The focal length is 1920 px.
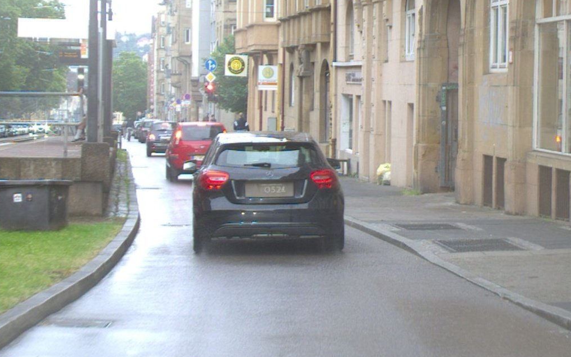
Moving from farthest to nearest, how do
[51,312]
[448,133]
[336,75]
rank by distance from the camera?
[336,75] > [448,133] > [51,312]

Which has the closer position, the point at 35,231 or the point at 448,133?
the point at 35,231

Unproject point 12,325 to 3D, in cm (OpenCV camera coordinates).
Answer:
(-188, 101, 1321)

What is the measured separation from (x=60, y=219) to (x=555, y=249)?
21.5ft

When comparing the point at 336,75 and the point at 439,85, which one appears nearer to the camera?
the point at 439,85

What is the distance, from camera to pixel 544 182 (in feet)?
95.4

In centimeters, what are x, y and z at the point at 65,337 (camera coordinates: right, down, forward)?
(-154, 110, 1345)

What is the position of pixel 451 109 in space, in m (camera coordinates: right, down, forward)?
(3.29, -1.35, 38.04)

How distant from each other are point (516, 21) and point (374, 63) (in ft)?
57.7

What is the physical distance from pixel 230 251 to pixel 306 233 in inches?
34.7

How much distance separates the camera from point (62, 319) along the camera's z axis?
1462cm

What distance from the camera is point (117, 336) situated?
45.3 ft

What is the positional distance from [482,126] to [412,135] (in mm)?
9386

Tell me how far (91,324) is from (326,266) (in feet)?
22.8

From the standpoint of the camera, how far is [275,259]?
21.5 m

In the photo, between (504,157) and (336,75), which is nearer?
(504,157)

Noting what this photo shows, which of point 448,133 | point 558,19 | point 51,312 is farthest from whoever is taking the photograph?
point 448,133

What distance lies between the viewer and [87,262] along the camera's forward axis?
63.9ft

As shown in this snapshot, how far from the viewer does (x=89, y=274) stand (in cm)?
1839

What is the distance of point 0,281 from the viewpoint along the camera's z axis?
684 inches

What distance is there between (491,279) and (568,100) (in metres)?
11.2

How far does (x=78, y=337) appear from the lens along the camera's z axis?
13404 mm

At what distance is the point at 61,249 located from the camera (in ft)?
70.5
